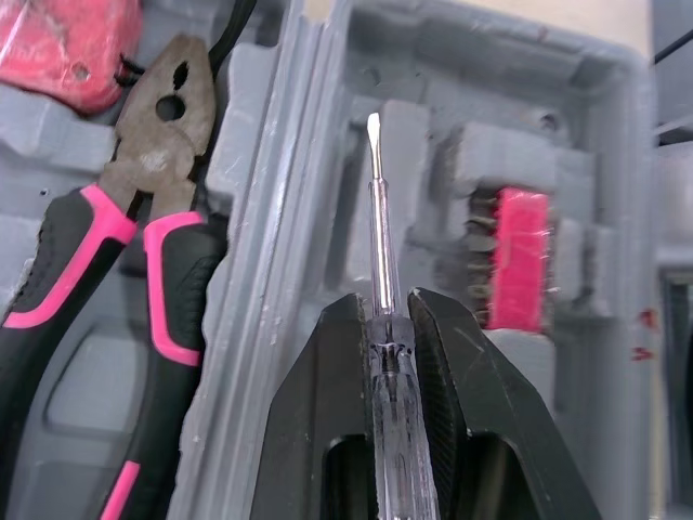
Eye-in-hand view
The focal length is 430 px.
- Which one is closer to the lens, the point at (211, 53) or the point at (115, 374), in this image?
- the point at (115, 374)
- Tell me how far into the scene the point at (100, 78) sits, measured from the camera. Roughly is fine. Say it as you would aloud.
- thirteen centimetres
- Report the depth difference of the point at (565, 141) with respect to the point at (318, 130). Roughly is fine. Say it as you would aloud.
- two centimetres
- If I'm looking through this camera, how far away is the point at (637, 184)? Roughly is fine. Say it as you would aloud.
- fourteen centimetres
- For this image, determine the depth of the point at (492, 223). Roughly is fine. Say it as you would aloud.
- fourteen centimetres
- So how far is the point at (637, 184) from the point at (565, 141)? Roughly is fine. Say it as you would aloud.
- three centimetres
